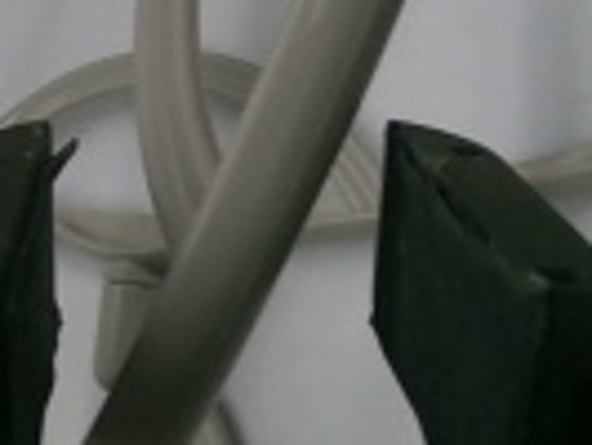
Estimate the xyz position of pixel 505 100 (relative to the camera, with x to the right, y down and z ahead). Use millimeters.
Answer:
(42, -26, 208)

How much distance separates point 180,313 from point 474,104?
0.464ft

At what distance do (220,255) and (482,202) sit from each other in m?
0.024

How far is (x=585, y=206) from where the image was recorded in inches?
7.78

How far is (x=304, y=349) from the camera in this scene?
0.213 m

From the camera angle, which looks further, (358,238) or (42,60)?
(42,60)

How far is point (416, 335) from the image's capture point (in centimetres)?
9.7

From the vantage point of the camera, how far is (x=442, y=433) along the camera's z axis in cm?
9.1

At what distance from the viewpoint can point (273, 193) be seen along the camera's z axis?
95 mm

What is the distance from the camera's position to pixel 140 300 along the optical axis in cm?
22.1

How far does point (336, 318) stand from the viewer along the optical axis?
8.32 inches

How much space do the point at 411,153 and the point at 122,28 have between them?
16.9 centimetres

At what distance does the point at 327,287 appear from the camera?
0.702 ft

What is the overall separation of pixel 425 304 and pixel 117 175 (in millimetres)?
158

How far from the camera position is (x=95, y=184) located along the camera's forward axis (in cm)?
24.2

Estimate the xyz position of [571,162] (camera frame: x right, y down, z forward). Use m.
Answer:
(0.052, -0.012, 0.198)

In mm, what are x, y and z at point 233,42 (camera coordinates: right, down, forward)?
(-16, -44, 237)

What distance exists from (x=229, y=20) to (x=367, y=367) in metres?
0.091
